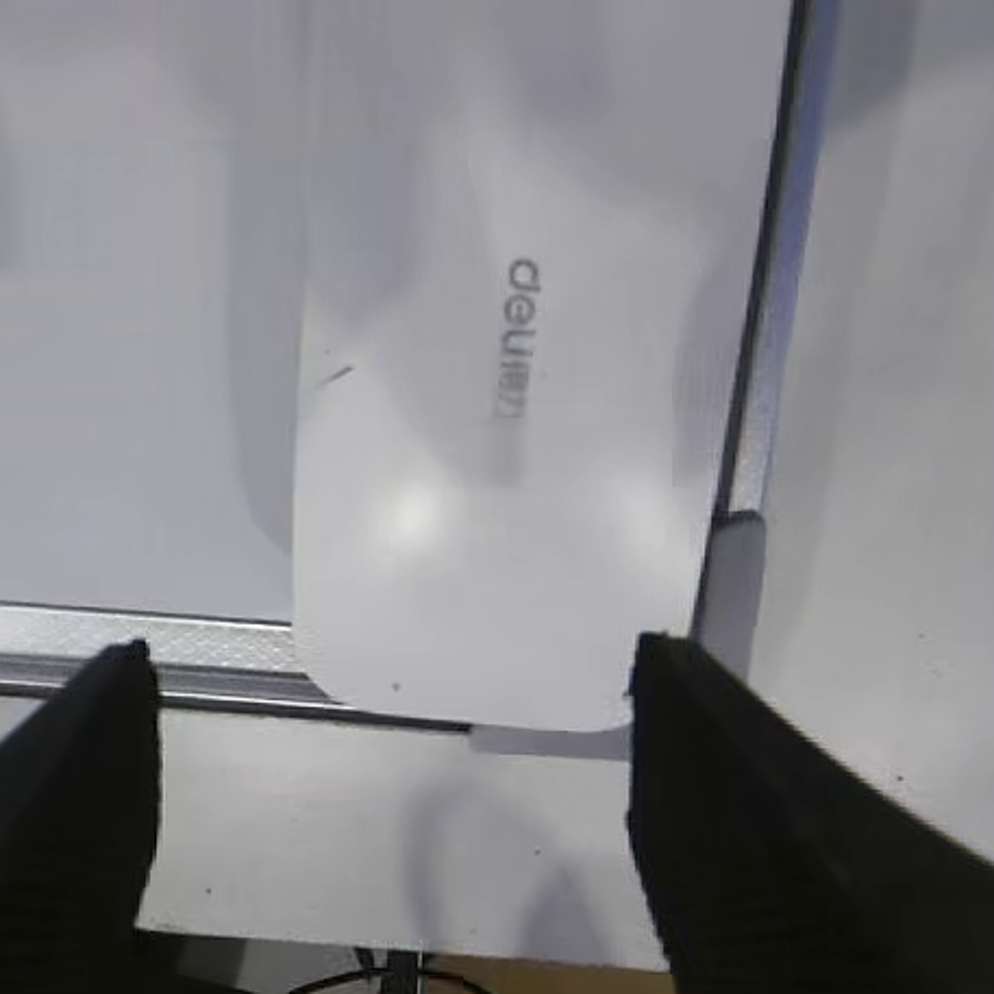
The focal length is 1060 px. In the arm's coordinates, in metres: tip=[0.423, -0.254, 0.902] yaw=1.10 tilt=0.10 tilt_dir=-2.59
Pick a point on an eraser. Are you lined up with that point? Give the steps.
Eraser: pixel (503, 412)
Spot straight below the gripper: (407, 536)
Error right in the picture ≈ 0.015 m
Error up in the picture ≈ 0.020 m
Picture right, in the arm's axes = (cos(yaw), sin(yaw)) = (cos(1.10), sin(1.10)) = (0.454, 0.891)
Picture up, in the arm's axes = (-sin(yaw), cos(yaw)) = (-0.891, 0.454)
Move = error right · picture right + error up · picture up = 0.015 · (0.454, 0.891) + 0.020 · (-0.891, 0.454) = (-0.011, 0.022) m
Target = tip + move = (0.423, -0.254) + (-0.011, 0.022) = (0.412, -0.232) m
Length of the move = √((-0.011)² + 0.022²) = 0.025 m
Lined up (within 0.02 m)? 0.025 ≥ 0.02, so no
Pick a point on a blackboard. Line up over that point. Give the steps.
Blackboard: pixel (1, 325)
Spot straight below the gripper: (407, 536)
Error right in the picture ≈ -0.074 m
Error up in the picture ≈ 0.023 m
Picture right, in the arm's axes = (cos(yaw), sin(yaw)) = (cos(1.10), sin(1.10)) = (0.454, 0.891)
Picture up, in the arm's axes = (-sin(yaw), cos(yaw)) = (-0.891, 0.454)
Move = error right · picture right + error up · picture up = -0.074 · (0.454, 0.891) + 0.023 · (-0.891, 0.454) = (-0.054, -0.055) m
Target = tip + move = (0.423, -0.254) + (-0.054, -0.055) = (0.369, -0.309) m
Length of the move = √((-0.054)² + (-0.055)²) = 0.077 m
Lined up before moving (within 0.02 m)? 0.077 ≥ 0.02, so no
